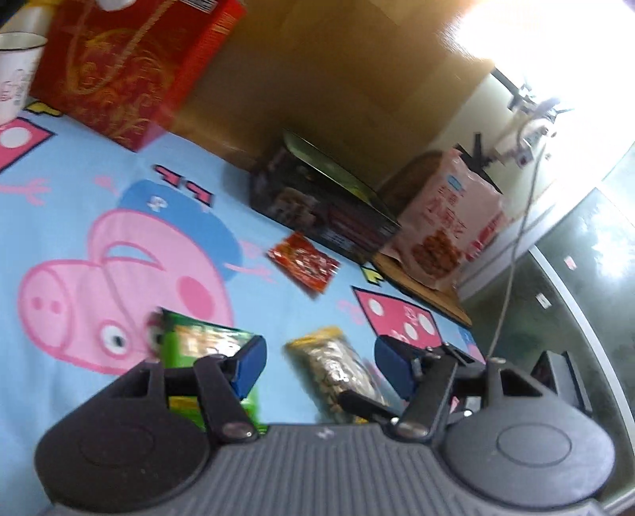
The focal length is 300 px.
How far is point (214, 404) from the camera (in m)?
0.067
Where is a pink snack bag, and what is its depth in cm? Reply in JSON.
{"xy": [448, 226], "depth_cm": 49.2}
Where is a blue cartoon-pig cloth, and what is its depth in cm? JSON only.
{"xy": [79, 206], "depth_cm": 16.5}
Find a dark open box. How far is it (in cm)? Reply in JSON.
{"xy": [317, 198], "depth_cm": 35.0}
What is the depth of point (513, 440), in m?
0.049
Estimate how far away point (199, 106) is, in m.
0.337
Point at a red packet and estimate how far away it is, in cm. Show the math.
Position in the image: (303, 263)
Endpoints: (280, 242), (329, 282)
Span in the image = √((329 - 280)² + (282 - 242)²) = 63 px
Real span ≈ 7.0 cm
Depth = focal length × real span / span in the image = 300 × 7.0 / 63 = 33.3 cm
